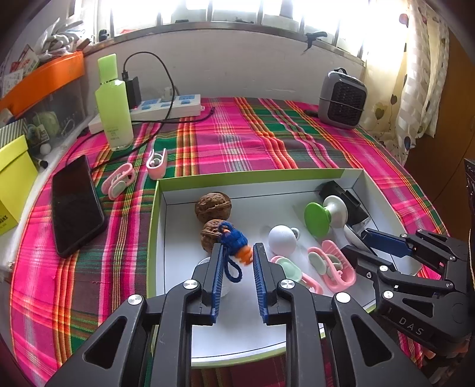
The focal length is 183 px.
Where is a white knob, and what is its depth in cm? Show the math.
Location: (282, 238)
Edge pixels: (268, 236), (297, 244)
Size in pixels = √((297 - 268)² + (244 - 236)²) = 30 px
Actual size ≈ 2.5 cm
Distance from the camera = focal length × actual size / size in pixels = 183 × 2.5 / 30 = 15.2 cm
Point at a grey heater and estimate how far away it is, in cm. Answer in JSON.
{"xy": [342, 98], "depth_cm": 30.9}
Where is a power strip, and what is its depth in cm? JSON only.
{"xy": [166, 107], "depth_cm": 29.9}
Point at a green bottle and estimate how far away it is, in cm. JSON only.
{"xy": [114, 104], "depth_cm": 19.1}
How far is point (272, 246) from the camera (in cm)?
14.4
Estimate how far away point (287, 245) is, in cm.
13.8
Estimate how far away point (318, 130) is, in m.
0.33
